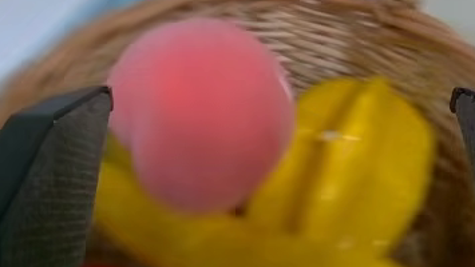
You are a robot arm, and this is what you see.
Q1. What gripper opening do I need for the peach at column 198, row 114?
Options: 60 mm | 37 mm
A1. 60 mm

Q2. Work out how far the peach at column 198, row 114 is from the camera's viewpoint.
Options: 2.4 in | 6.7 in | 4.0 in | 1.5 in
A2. 6.7 in

